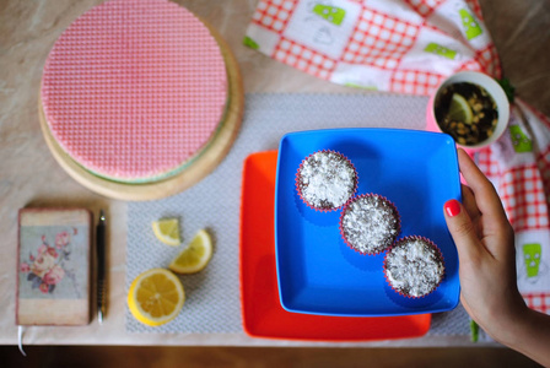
**Where along the depth axis is the red plate at (265, 276), counting from the camera?
[A] 75cm
[B] 148cm
[C] 571cm
[D] 290cm**
[A] 75cm

**the depth at the blue square plate at (319, 234)?
[A] 359cm
[B] 120cm
[C] 70cm
[D] 208cm**
[C] 70cm

**Checking: how far is the white placemat at (225, 206) from my camera right now?
[A] 175cm
[B] 36cm
[C] 80cm
[D] 383cm**
[C] 80cm

